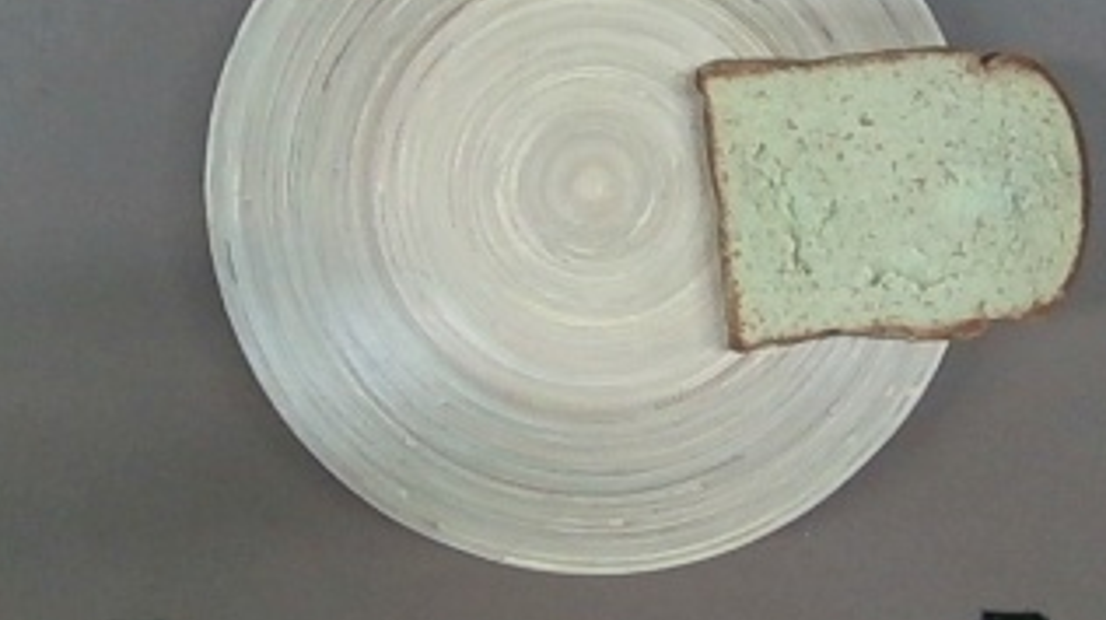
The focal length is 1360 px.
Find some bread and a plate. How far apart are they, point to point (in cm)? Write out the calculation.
Bread: at (894, 194), depth ≈ 51.5 cm
Plate: at (453, 225), depth ≈ 56.0 cm
Difference in the image plane ≈ 17.5 cm
Depth difference = 56.0 - 51.5 = 4.5 cm
Straight-line distance = √(difference in the image plane² + depth difference²) = √(17.5² + 4.5²) = 18.1 cm
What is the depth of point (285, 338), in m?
0.542
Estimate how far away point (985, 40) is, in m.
0.563
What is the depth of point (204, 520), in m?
0.584
